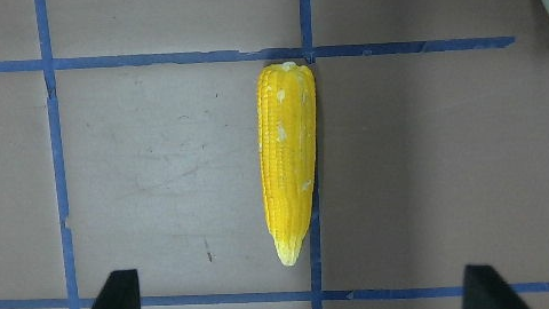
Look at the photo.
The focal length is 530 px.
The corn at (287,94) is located 0.276 metres from the end effector's fingertips.
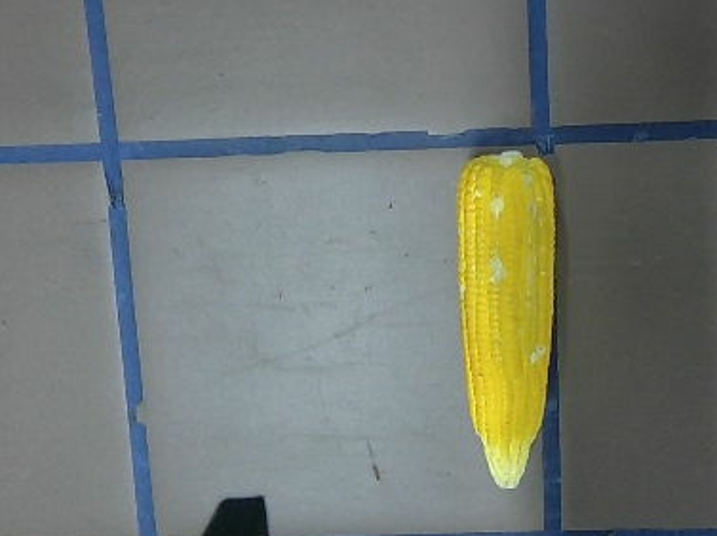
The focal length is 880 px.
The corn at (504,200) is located 0.278 metres from the end effector's fingertips.
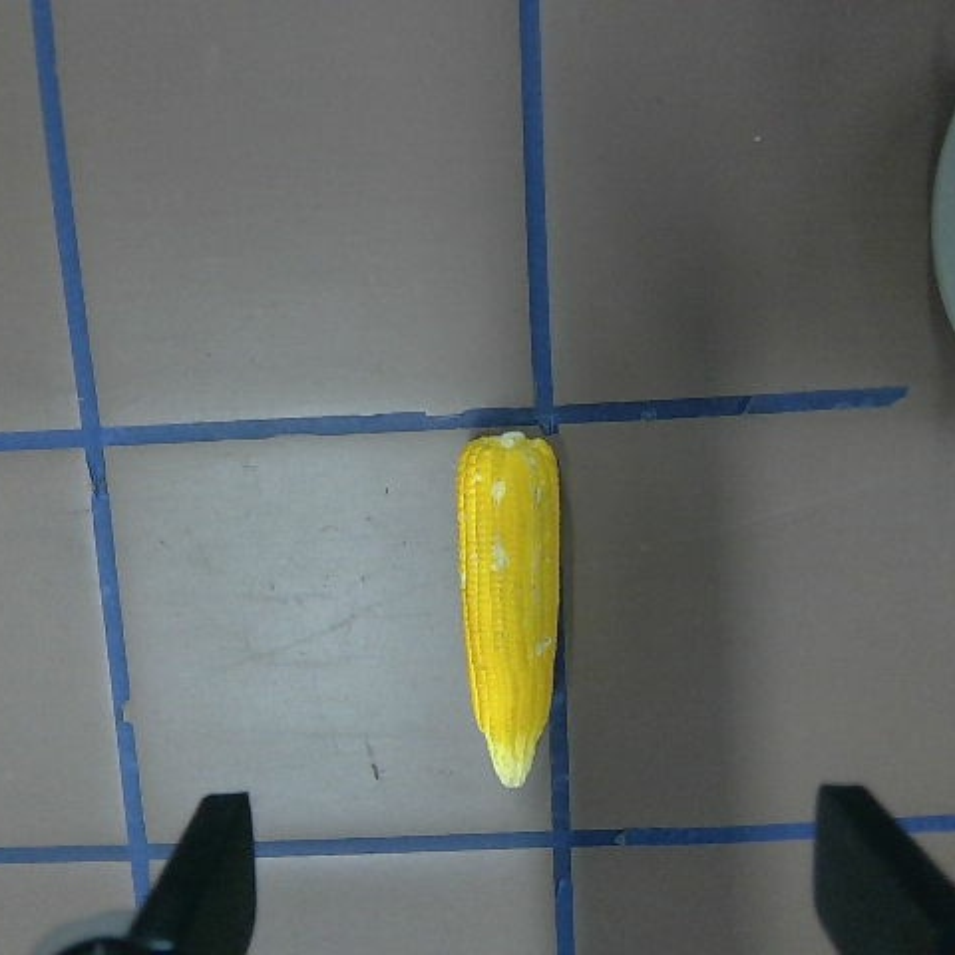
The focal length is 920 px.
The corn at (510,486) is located 0.276 metres from the end effector's fingertips.
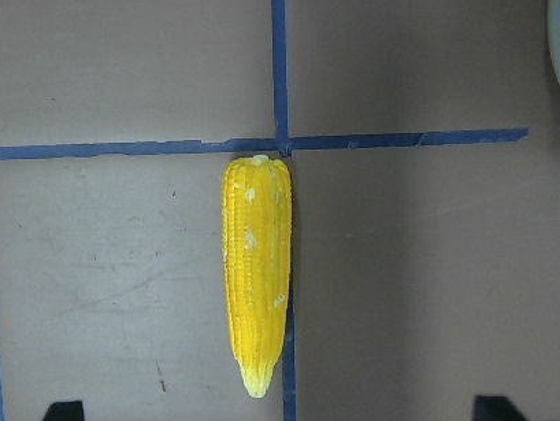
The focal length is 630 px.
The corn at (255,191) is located 0.280 metres from the end effector's fingertips.
